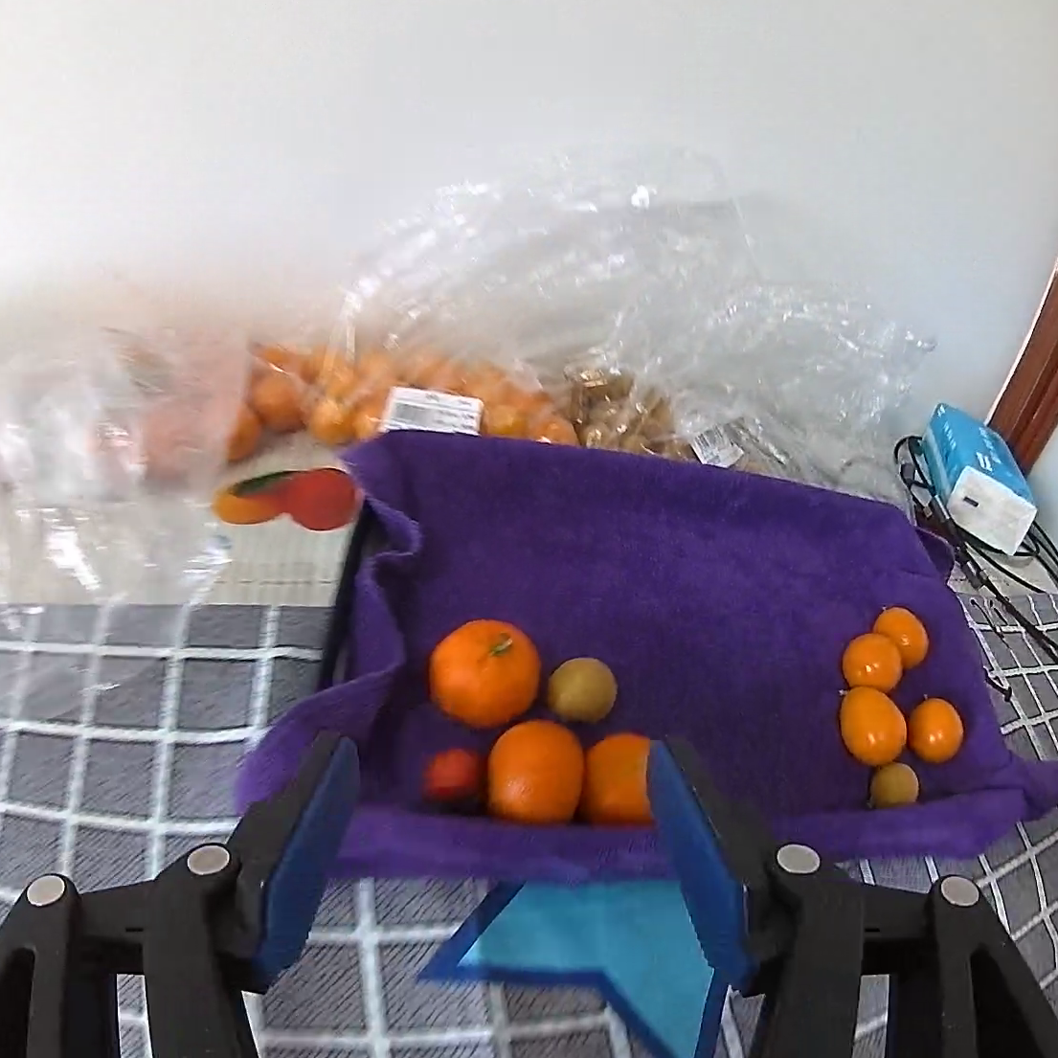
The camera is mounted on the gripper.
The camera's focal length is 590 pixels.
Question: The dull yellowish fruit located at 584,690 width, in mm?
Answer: about 28mm

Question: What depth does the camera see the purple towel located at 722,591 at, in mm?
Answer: about 296mm

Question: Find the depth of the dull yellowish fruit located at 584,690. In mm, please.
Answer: about 224mm

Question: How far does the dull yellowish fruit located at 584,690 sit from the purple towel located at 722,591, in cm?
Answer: about 11.7cm

